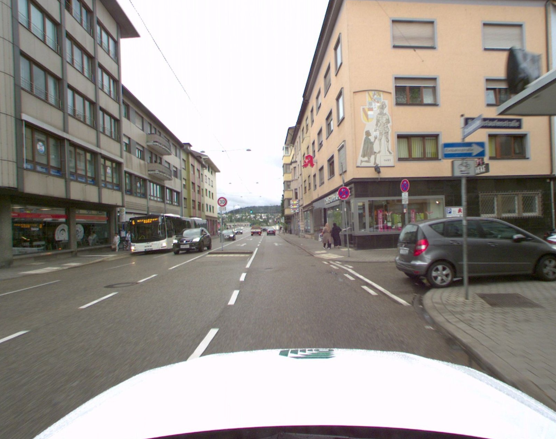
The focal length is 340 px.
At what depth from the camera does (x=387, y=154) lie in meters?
17.9

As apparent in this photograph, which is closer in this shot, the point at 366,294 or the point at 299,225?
the point at 366,294

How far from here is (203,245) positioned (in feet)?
73.5

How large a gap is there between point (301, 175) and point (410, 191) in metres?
26.8

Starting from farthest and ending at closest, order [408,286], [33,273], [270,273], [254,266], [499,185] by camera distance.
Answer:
[499,185] > [33,273] > [254,266] > [270,273] > [408,286]

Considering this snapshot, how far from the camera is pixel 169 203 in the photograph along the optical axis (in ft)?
143

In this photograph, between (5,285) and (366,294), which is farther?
(5,285)

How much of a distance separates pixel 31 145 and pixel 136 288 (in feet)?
42.3

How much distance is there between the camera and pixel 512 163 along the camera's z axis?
1814cm

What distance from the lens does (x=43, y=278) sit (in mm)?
12297

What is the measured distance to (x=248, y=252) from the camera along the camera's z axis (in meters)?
19.6

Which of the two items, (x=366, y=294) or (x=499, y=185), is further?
(x=499, y=185)

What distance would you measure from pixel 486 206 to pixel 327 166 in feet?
36.4

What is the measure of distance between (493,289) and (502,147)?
68.0 ft

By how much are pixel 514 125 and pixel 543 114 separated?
4.96 feet

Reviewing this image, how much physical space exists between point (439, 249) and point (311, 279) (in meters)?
3.36

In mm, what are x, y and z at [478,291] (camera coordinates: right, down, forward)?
(4103, 1447, 6538)

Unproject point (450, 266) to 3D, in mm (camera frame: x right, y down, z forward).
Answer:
(3975, 1071, 7391)

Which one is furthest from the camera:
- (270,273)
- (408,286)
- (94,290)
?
(270,273)

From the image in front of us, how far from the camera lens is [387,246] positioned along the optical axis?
17838 millimetres

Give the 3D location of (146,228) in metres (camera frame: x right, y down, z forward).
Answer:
(-9.72, 0.65, 25.99)

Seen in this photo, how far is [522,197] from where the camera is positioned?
68.9 feet

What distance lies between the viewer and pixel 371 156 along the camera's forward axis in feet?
58.6
